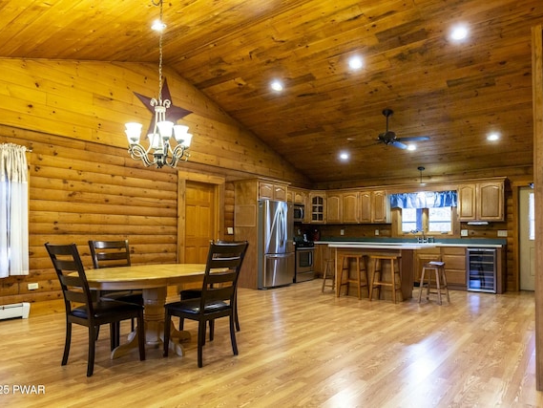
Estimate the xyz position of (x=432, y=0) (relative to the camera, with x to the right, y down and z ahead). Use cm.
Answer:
(179, -225, 434)

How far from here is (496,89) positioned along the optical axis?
5633 mm

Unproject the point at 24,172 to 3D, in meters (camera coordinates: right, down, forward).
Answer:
(-3.00, -0.38, 4.86)

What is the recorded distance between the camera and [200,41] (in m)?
5.57

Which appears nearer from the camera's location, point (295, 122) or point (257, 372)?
point (257, 372)

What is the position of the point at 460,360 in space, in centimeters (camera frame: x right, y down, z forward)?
(161, 133, 333)

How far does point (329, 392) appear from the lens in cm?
268

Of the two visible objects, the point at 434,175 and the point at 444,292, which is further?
the point at 434,175

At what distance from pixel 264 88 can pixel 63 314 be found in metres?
4.53

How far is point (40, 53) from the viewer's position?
4.90m

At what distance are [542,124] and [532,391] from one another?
1851 millimetres

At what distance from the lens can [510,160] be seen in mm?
7307

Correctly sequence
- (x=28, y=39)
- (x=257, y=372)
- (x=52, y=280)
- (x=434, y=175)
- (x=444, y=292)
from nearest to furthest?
(x=257, y=372) < (x=28, y=39) < (x=52, y=280) < (x=444, y=292) < (x=434, y=175)

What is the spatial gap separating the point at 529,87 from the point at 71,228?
6634 mm

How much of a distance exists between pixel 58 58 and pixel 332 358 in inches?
196

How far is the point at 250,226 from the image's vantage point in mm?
7510

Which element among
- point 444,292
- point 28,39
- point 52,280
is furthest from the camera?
point 444,292

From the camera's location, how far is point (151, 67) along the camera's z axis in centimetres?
638

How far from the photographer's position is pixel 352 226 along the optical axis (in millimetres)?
9477

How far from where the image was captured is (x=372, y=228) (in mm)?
9179

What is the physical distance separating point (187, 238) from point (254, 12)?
3.87 meters

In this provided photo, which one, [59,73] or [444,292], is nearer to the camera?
[59,73]

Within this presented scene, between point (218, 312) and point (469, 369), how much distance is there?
2.07 meters
